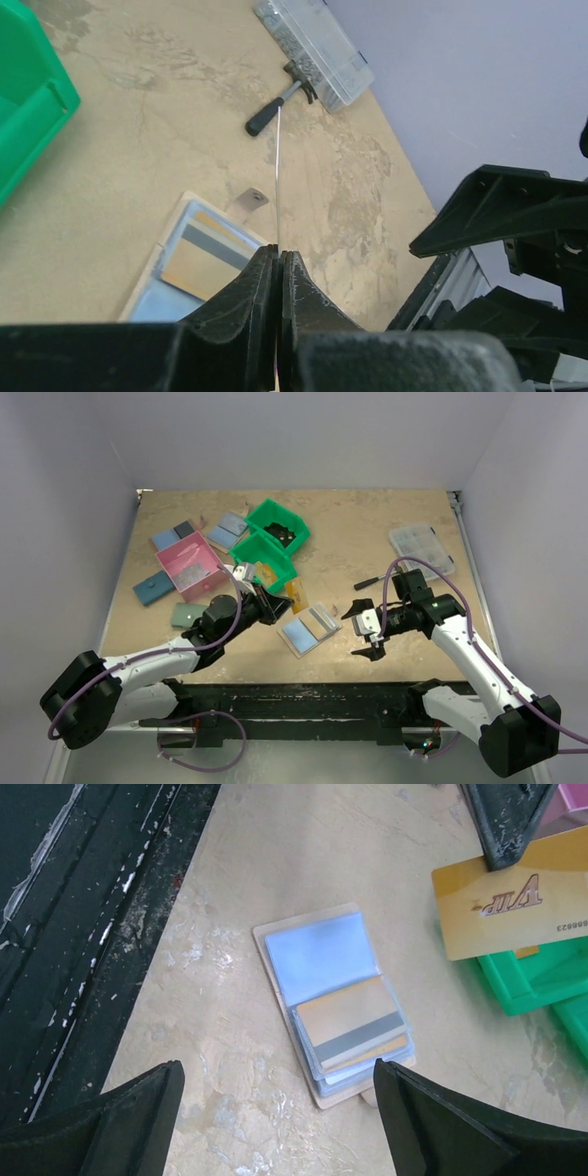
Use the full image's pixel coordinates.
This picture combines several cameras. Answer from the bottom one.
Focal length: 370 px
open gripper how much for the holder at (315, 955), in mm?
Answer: 98
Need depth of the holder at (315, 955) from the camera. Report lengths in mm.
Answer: 311
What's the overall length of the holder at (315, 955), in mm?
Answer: 171
